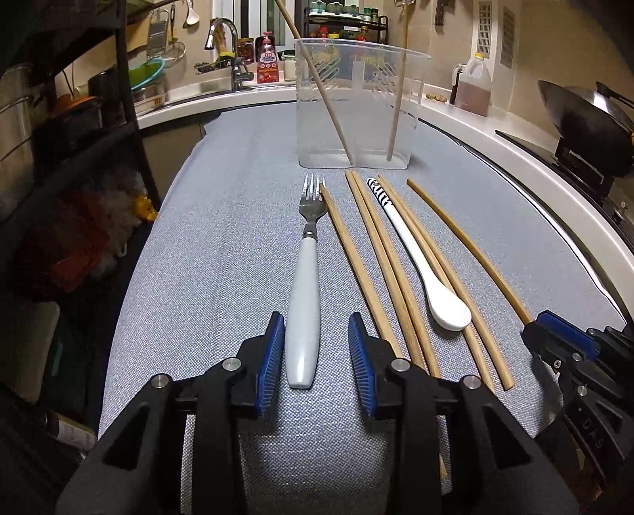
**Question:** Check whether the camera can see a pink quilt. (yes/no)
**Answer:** No.

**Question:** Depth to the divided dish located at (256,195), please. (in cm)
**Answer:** I'd need a view that shows the divided dish, and this one doesn't.

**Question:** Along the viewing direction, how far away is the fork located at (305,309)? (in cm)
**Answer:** 12.7 cm.

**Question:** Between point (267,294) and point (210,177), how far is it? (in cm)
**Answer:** 19.1 cm.

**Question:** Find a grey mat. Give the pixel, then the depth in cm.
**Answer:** (222,246), 17.3 cm

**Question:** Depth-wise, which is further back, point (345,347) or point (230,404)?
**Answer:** Point (345,347).

